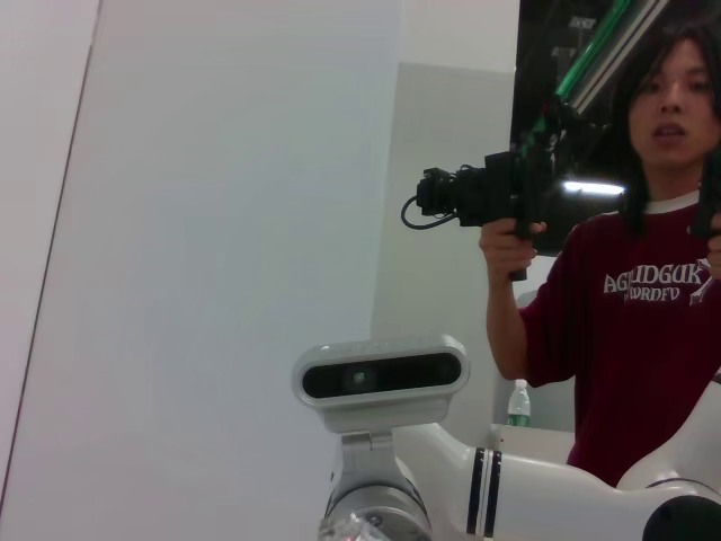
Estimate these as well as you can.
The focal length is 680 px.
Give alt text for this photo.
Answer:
A person with long dark hair holds black handheld devices behind a white robot arm.
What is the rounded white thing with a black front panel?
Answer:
It is a camera mounted on a robot arm.
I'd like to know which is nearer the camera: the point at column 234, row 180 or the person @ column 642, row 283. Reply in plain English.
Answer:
Measured from the camera, the closer of the point at column 234, row 180 and the person @ column 642, row 283 is the point at column 234, row 180.
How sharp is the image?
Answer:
Somewhat soft and grainy.
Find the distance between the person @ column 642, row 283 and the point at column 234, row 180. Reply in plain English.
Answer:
Measured point to point, the person @ column 642, row 283 and the point at column 234, row 180 are 629 millimeters apart.
